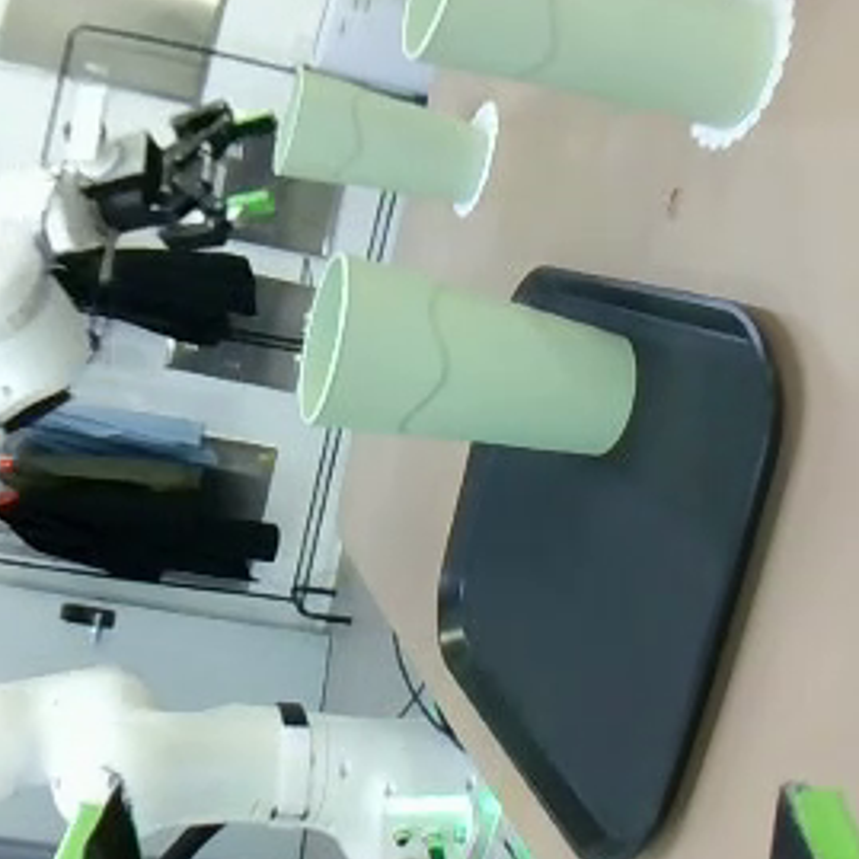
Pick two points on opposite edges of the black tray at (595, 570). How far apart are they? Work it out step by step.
Physical span ≈ 26.5 cm
Edge pixels: (532, 787), (669, 291)
Span in the image = √((669 - 532)² + (787 - 291)²) = 515 px
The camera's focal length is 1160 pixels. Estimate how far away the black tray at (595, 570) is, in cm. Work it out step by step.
Distance from the camera = focal length · physical span / span in the image = 1160 · 26.5 / 515 = 59.7 cm
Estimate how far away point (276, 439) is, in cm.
437.1
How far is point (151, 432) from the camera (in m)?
4.151
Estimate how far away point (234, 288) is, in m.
3.985
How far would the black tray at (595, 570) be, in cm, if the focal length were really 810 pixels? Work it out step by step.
Distance from the camera = focal length · physical span / span in the image = 810 · 26.5 / 515 = 41.7 cm
